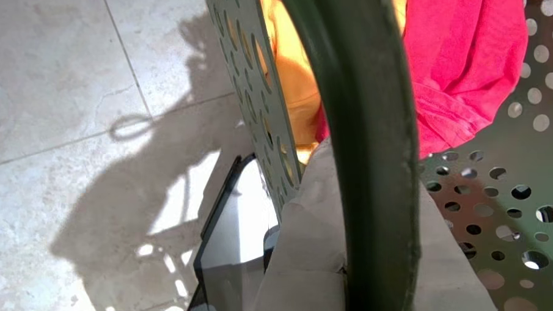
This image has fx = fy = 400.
What's the camera depth reading for pixel (171, 253)? Roughly is fine. Spell it out.
Answer:
eighty centimetres
Point to a pale tiled floor.
Answer:
(21, 80)
